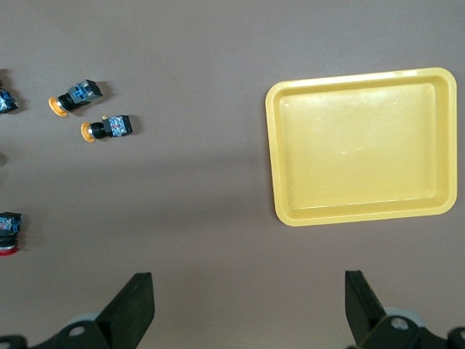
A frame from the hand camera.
What's the actual width across the yellow tray?
33.3 centimetres wide.
